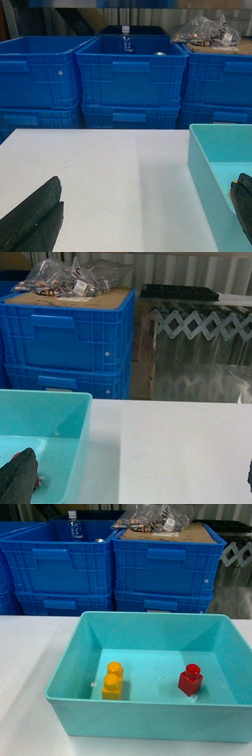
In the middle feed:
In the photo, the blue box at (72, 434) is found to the left of the gripper.
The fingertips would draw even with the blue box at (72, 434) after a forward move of 31.6 centimeters.
